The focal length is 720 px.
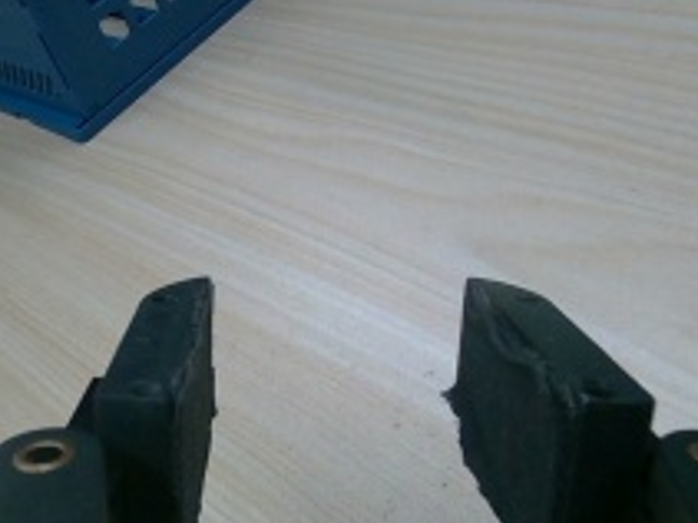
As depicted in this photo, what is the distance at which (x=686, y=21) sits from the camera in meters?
0.263

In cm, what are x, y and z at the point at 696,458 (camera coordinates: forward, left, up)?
(7.0, -3.2, -1.8)

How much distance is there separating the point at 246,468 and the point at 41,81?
195 mm

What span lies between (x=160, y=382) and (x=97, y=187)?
0.687ft

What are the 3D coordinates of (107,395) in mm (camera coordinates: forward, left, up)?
(70, 24, -13)

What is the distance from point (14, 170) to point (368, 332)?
6.82 inches

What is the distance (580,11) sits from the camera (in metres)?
0.280

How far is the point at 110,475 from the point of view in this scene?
7.0 cm

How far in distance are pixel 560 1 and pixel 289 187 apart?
0.132 metres

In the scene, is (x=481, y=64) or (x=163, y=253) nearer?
(x=163, y=253)

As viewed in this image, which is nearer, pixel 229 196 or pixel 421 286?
pixel 421 286

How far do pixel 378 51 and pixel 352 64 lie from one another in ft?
0.039

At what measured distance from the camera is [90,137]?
286 millimetres

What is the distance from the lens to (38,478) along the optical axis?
0.063 meters

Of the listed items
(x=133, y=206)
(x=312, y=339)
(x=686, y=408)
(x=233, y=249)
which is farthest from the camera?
(x=133, y=206)

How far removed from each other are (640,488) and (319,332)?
13.3 cm

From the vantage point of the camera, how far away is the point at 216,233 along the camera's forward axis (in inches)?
9.25

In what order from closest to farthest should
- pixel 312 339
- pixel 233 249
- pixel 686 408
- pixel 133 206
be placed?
1. pixel 686 408
2. pixel 312 339
3. pixel 233 249
4. pixel 133 206

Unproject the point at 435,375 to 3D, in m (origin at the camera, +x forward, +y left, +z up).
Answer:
(0.185, -0.021, -0.029)

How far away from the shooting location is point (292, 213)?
0.770ft

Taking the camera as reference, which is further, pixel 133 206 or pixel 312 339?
pixel 133 206

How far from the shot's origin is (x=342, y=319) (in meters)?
0.202

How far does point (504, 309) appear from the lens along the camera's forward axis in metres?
0.091
